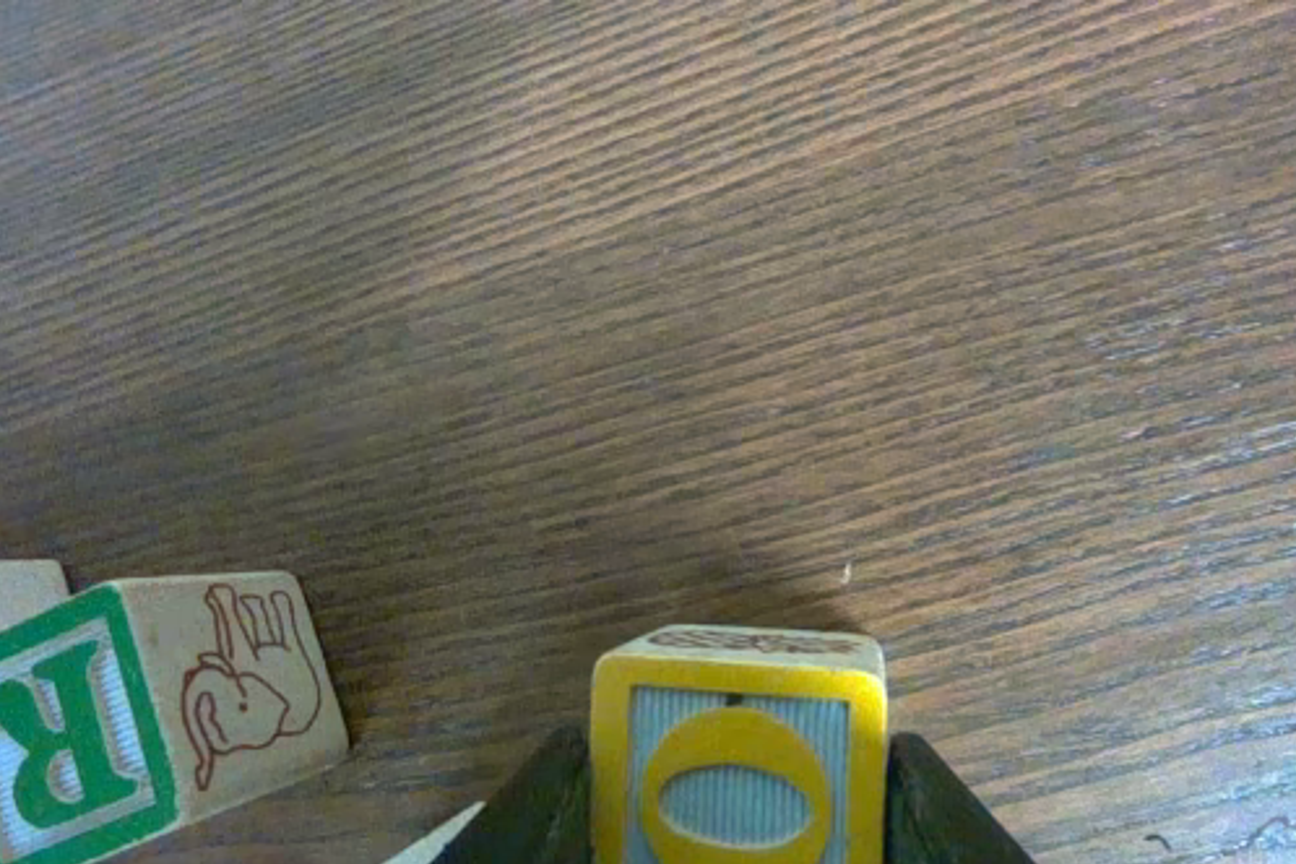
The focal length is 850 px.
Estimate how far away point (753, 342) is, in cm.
12.1
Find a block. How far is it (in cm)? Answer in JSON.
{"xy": [737, 711], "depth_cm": 8.2}
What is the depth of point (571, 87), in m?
0.130
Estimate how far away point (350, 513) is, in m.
0.130
